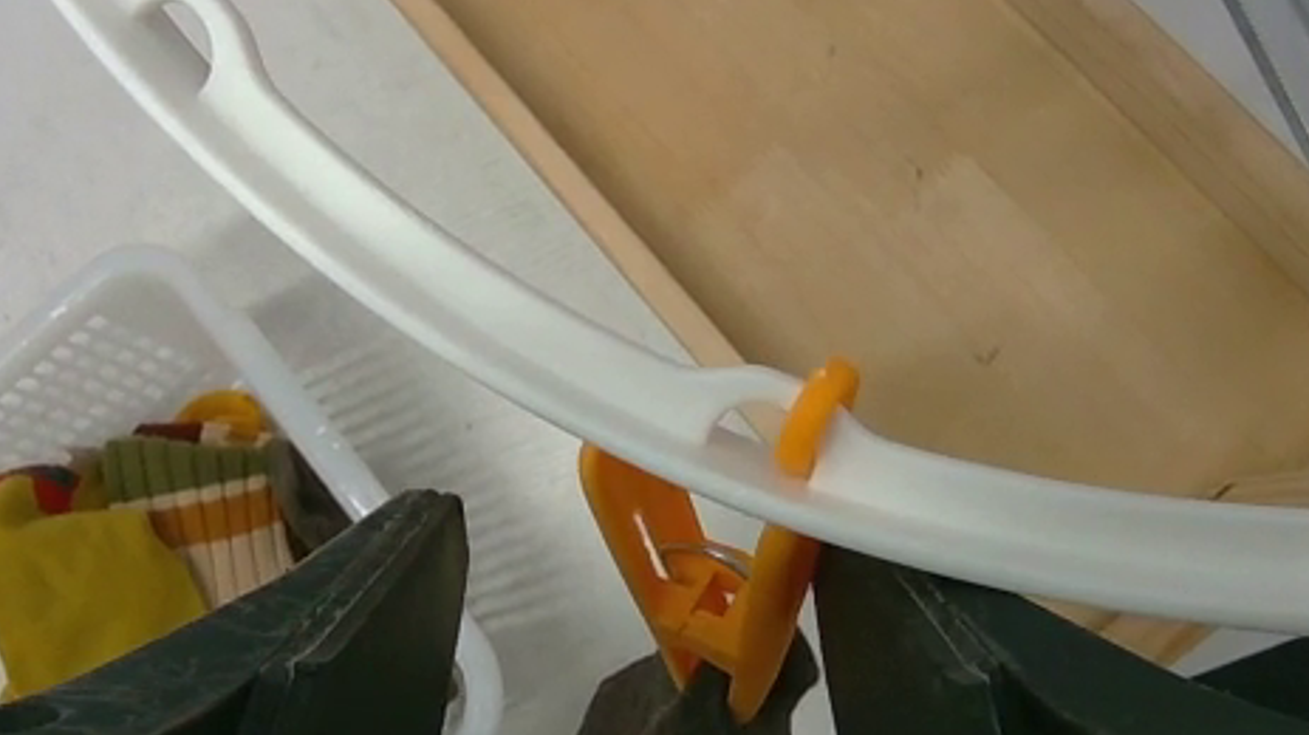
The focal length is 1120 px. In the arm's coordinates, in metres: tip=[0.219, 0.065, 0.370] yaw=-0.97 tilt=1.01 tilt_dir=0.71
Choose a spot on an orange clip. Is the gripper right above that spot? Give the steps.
Orange clip: pixel (716, 606)
Going straight down, the gripper lands at: (617, 503)
Offset right in the image ≈ 0.013 m
Offset up in the image ≈ -0.013 m
Image right, in the arm's axes = (cos(yaw), sin(yaw)) = (cos(-0.97), sin(-0.97)) = (0.565, -0.825)
Image up, in the arm's axes = (-sin(yaw), cos(yaw)) = (0.825, 0.565)
Move = offset right · image right + offset up · image up = 0.013 · (0.565, -0.825) + (-0.013) · (0.825, 0.565) = (-0.003, -0.018) m
New position = tip + move = (0.219, 0.065) + (-0.003, -0.018) = (0.216, 0.047) m
Distance to move = √((-0.003)² + (-0.018)²) = 0.018 m
Lined up (within 0.02 m)? 0.018 < 0.02, so yes
